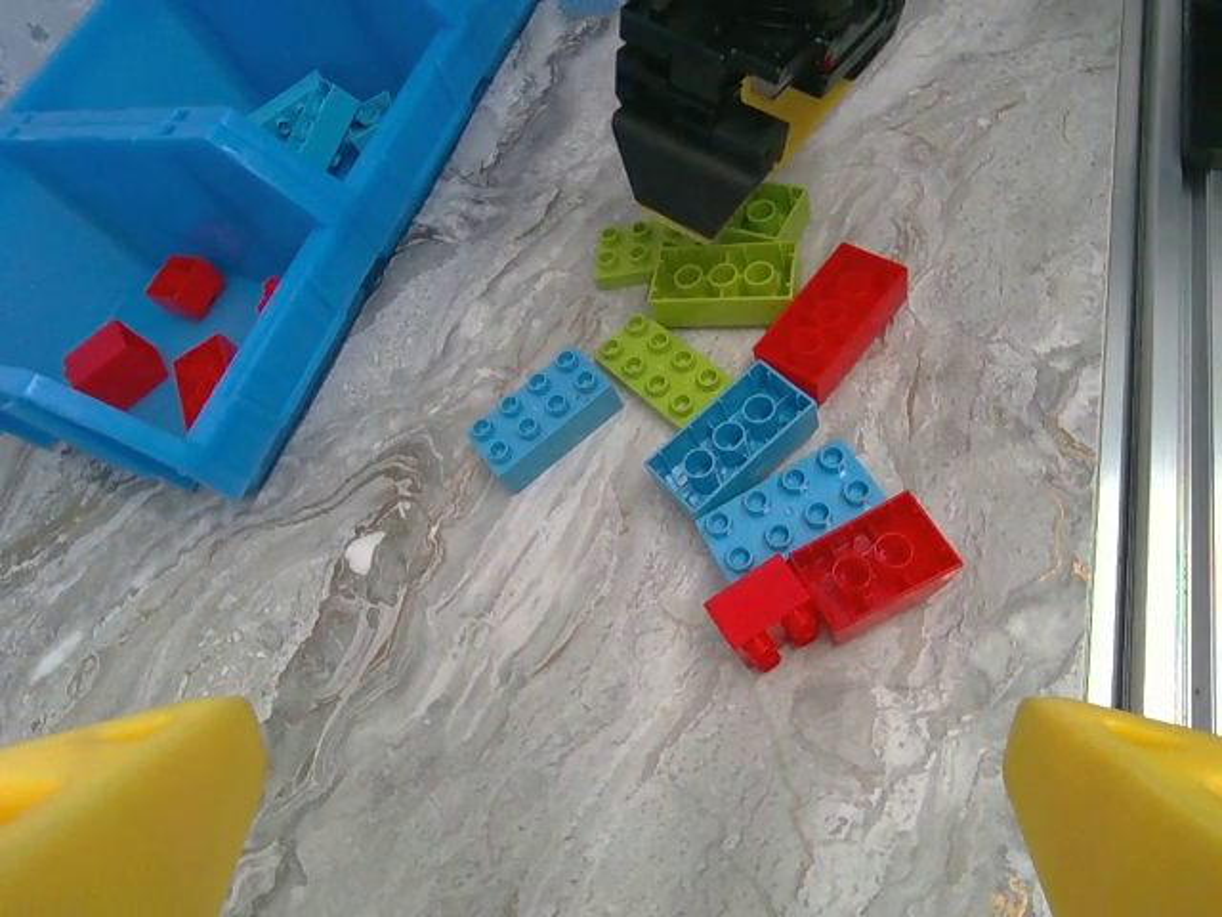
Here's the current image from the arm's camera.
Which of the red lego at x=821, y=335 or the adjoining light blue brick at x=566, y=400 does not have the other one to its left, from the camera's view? The adjoining light blue brick.
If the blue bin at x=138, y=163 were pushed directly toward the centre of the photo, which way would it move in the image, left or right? Right.
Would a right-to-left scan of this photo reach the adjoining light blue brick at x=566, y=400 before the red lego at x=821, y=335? No.
